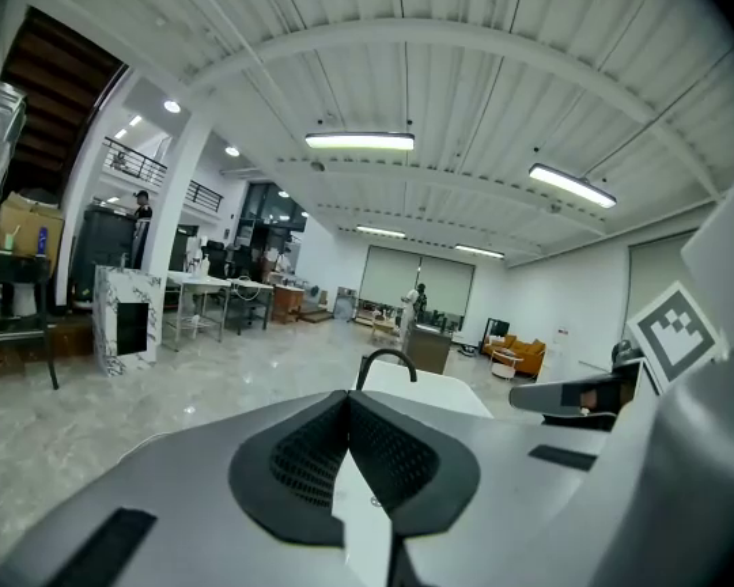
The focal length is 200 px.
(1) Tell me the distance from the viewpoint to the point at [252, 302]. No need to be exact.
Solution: The point at [252, 302] appears at a camera distance of 119 inches.
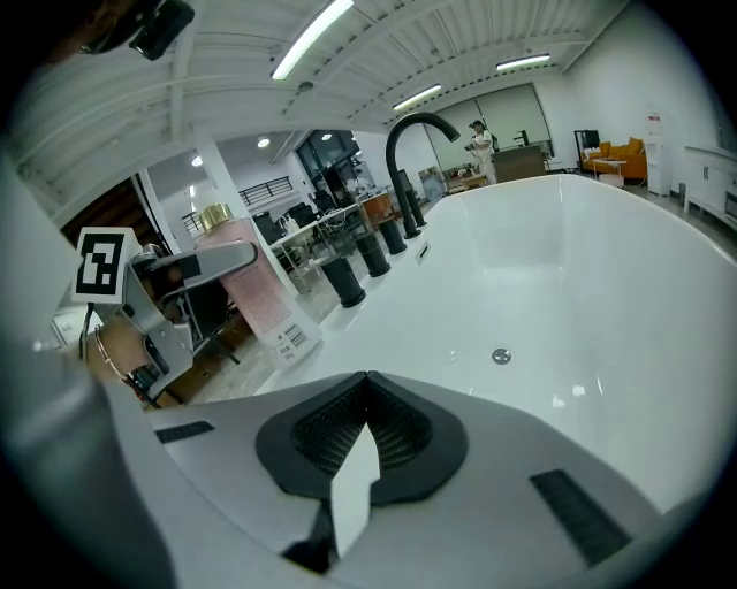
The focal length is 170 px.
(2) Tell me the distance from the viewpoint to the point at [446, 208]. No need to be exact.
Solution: The point at [446, 208] appears at a camera distance of 27 inches.
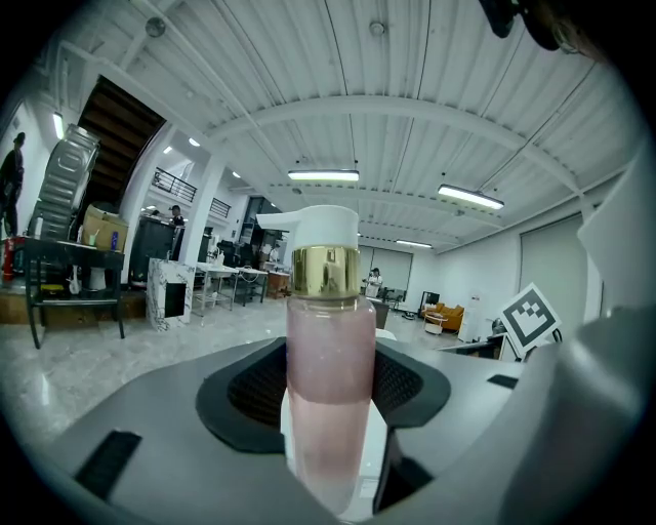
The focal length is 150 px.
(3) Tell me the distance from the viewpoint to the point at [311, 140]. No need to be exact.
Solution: The point at [311, 140] appears at a camera distance of 76 inches.
